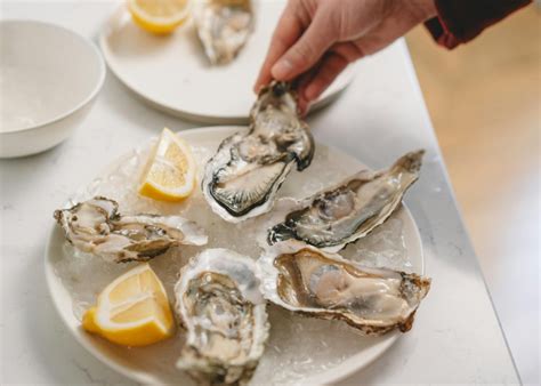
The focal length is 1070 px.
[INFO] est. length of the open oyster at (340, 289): 10.3 centimeters
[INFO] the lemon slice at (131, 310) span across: 4.4 centimeters
